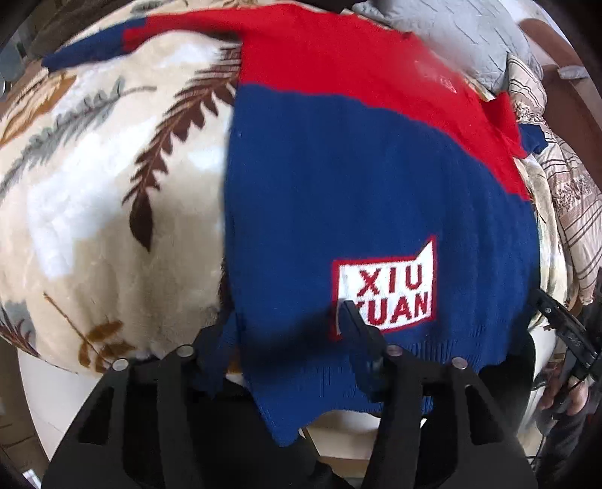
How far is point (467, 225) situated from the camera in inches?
5.38

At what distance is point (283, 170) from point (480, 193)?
0.178 meters

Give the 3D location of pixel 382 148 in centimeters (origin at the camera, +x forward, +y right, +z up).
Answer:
(14.1, 6.4, 6.7)

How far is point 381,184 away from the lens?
0.133 m

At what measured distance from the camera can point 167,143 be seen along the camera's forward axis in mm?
121

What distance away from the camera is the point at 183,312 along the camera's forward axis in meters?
0.110

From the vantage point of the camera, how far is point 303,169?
0.127 meters

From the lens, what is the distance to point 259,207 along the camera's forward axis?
118mm

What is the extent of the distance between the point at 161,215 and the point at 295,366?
4.29 inches

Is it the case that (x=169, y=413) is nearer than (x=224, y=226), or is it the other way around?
(x=169, y=413)

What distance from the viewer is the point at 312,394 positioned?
11.0cm

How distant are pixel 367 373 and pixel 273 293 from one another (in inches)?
2.32

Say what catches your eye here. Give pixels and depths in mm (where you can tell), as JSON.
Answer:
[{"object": "striped pillow", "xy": [575, 196]}, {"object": "cream leaf-print blanket", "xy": [94, 207], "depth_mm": 104}]

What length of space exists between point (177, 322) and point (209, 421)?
6.3cm

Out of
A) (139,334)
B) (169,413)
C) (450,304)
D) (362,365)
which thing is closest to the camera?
(169,413)

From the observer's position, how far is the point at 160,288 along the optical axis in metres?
0.109

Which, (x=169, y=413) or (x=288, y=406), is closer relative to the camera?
(x=169, y=413)

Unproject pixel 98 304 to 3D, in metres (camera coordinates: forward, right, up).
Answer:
(0.098, -0.112, -0.034)
